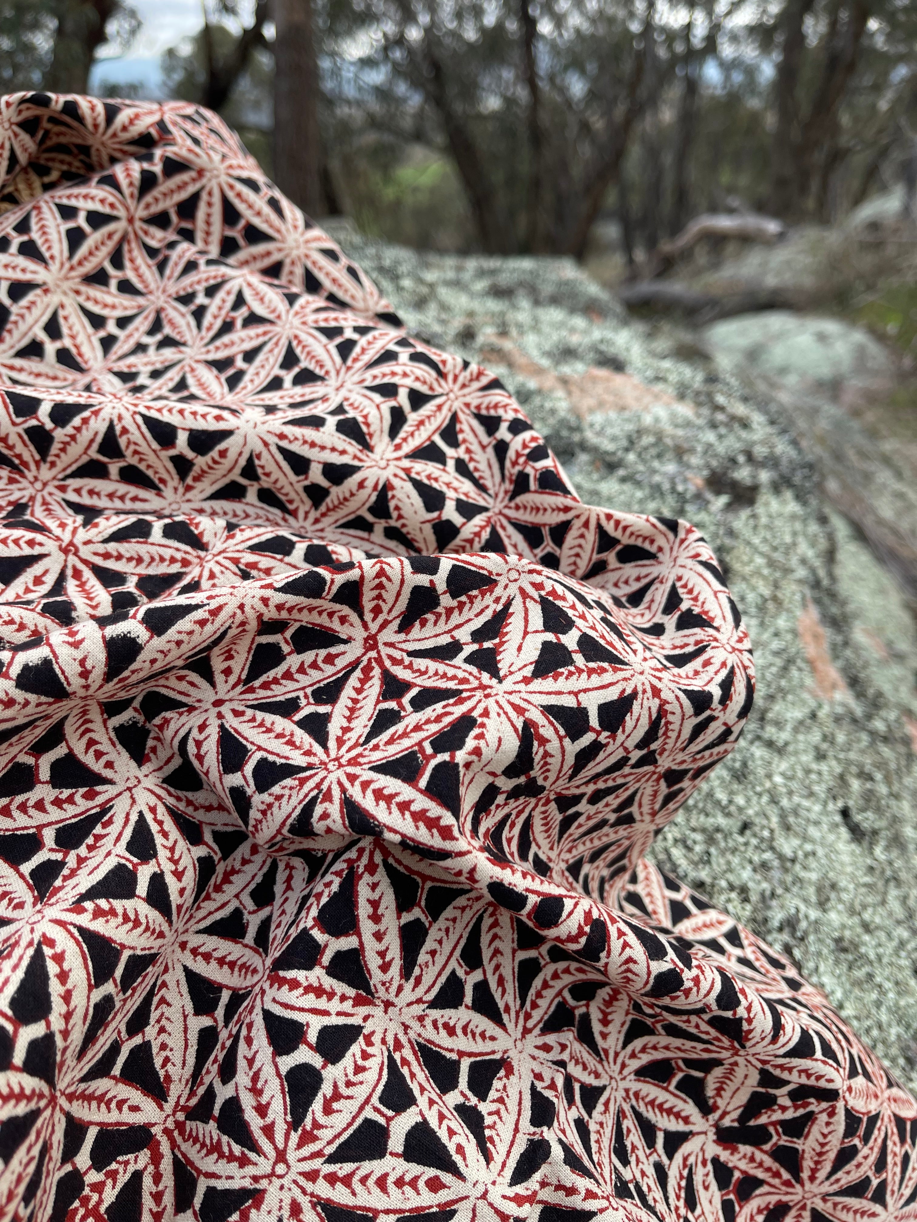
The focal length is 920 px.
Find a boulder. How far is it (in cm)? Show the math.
Position in the image: (804, 351)
Edges: (703, 331), (894, 368)
Size in the image = √((894 - 703)² + (368 - 331)²) = 195 px
Real size ≈ 71.9 cm
Distance from the camera = focal length · real size / size in the image = 920 · 71.9 / 195 = 339.2 cm
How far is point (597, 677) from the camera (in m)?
1.461
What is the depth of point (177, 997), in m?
1.394
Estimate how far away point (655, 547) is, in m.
1.646
